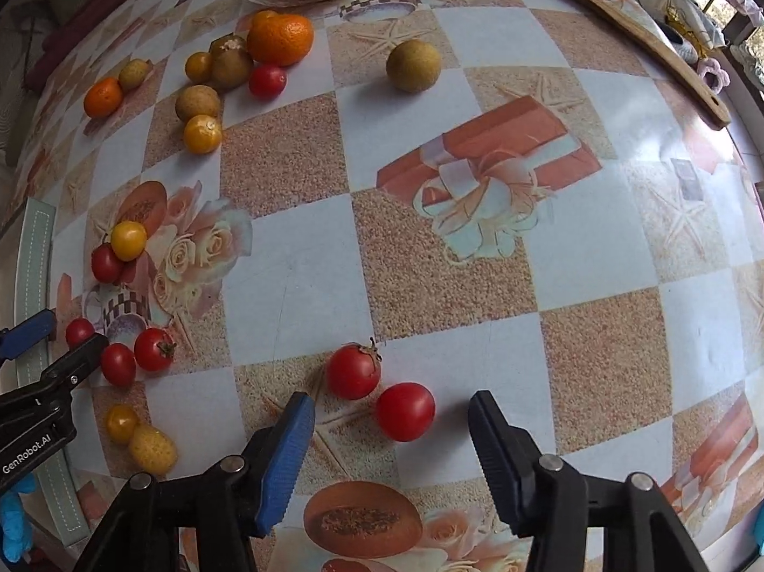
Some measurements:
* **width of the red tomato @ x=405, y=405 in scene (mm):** 21
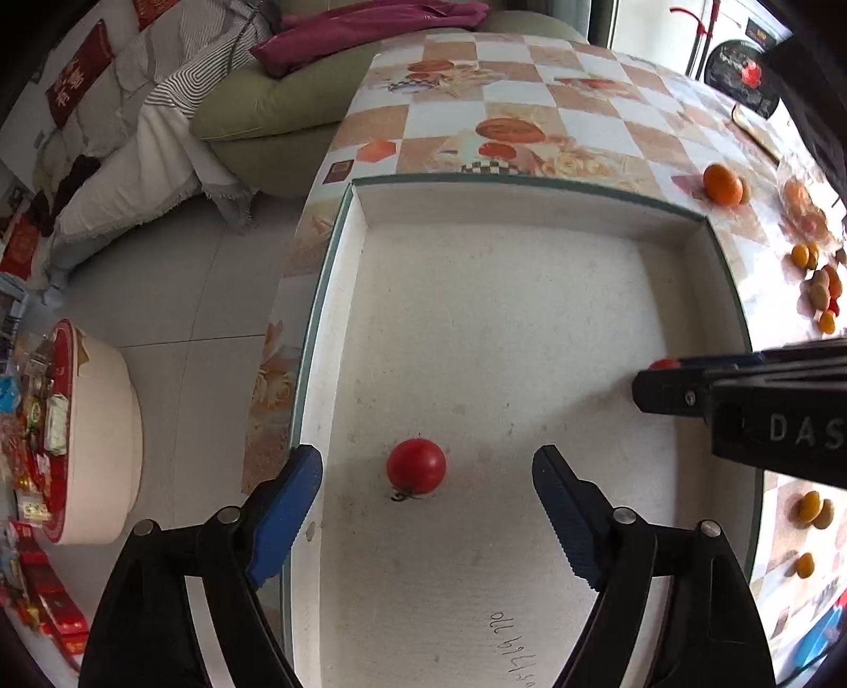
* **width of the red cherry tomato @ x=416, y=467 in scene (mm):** 23
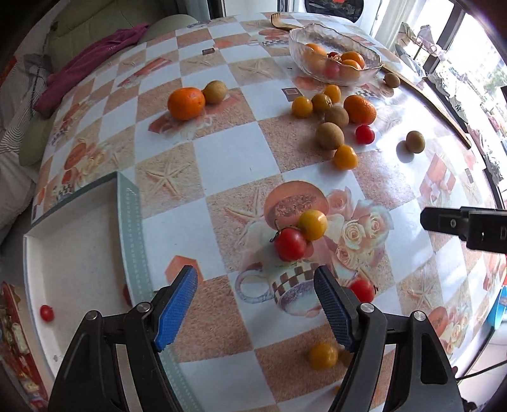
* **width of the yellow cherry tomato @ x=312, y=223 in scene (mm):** 21
